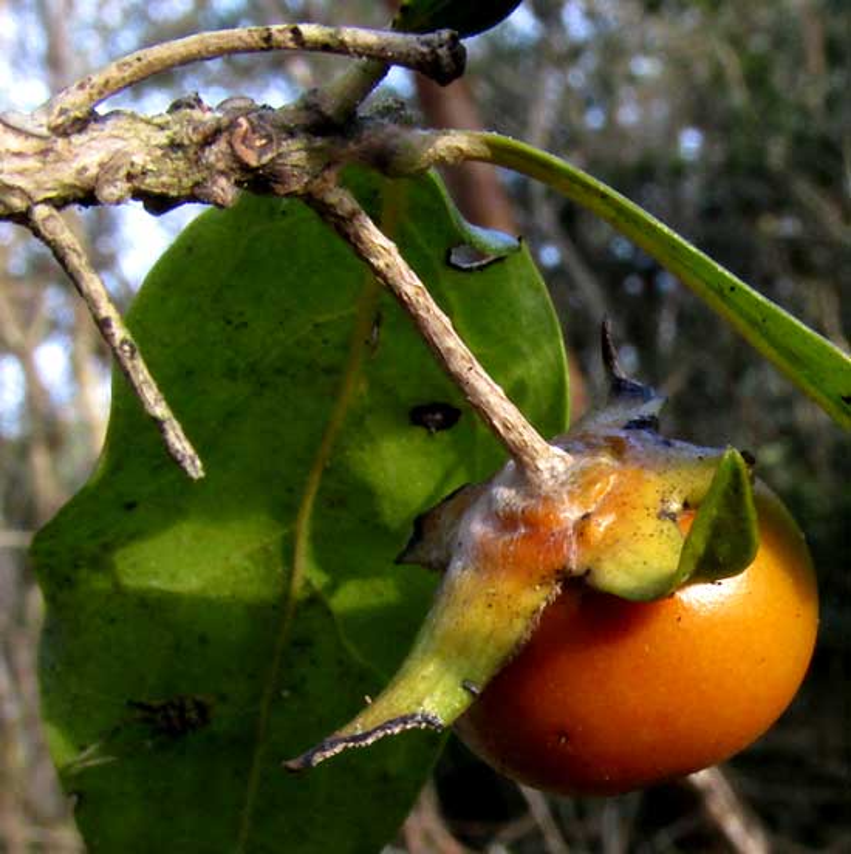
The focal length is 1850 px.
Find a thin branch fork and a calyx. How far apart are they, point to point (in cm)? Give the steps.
Thin branch fork: pixel (257, 39), depth ≈ 11.3 cm
Calyx: pixel (559, 545), depth ≈ 11.7 cm
Difference in the image plane ≈ 3.6 cm
Depth difference = 11.7 - 11.3 = 0.4 cm
Distance = √(difference in the image plane² + depth difference²) = √(3.6² + 0.4²) = 3.6 cm
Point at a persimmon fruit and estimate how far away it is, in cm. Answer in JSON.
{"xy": [652, 675], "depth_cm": 11.7}
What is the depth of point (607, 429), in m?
0.126
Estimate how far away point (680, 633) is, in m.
0.116
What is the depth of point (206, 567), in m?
0.143
